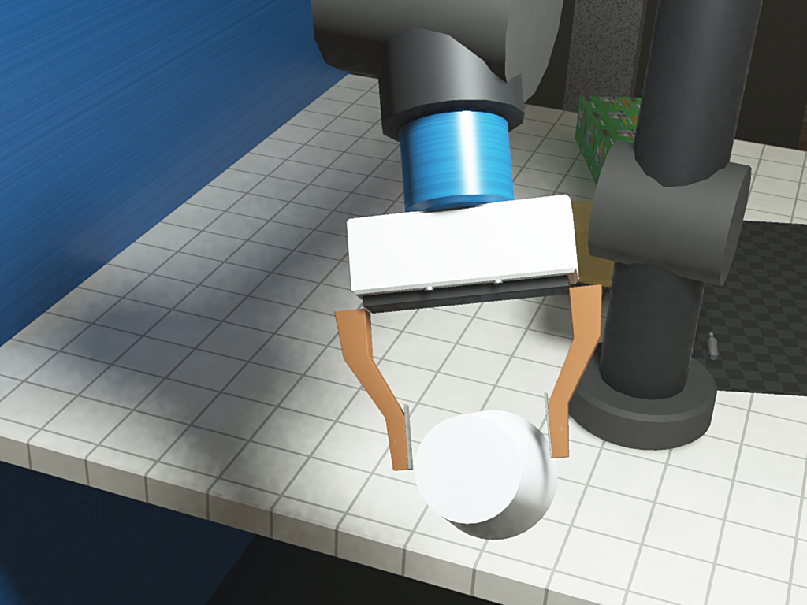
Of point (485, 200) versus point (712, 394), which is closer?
point (485, 200)

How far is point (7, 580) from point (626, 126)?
86.1 cm

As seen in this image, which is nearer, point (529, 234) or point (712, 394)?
point (529, 234)

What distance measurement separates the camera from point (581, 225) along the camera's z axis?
1.37m

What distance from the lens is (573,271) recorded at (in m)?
0.60

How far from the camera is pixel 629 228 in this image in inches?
37.47

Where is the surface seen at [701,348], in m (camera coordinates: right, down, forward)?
(0.279, 0.043, 1.171)

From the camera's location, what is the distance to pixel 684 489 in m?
0.98

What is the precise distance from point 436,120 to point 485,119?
0.081 feet

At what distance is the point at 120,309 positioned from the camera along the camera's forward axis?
1.18 meters

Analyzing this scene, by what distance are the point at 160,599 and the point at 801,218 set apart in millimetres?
899

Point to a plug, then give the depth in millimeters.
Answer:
[712,347], 1158 millimeters

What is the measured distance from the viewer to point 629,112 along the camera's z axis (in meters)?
1.54

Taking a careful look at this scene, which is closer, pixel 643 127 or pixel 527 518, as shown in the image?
pixel 527 518

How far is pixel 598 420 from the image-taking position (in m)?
1.03

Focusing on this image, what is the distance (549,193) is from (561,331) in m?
0.32

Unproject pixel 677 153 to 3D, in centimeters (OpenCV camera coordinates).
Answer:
(20.4, -11.1, 93.0)

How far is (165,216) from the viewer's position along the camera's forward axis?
1358 millimetres
